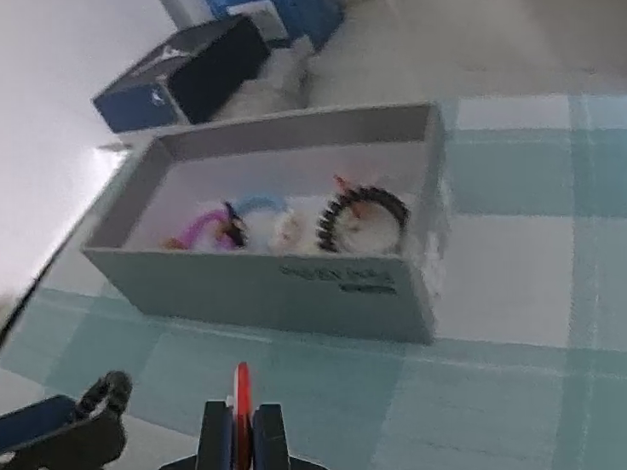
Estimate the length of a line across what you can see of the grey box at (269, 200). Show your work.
True size ≈ 11.5 cm
Endpoints: (258, 326), (277, 115)
Size in the image = √((277 - 258)² + (326 - 115)²) = 212 px
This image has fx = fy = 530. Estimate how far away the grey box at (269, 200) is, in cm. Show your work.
Depth = focal length × true size / size in the image = 530 × 11.5 / 212 = 28.8 cm
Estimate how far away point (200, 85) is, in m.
1.031
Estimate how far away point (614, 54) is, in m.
0.858
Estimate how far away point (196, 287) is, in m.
0.262
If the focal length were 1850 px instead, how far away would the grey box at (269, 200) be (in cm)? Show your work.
Depth = focal length × true size / size in the image = 1850 × 11.5 / 212 = 100.4 cm
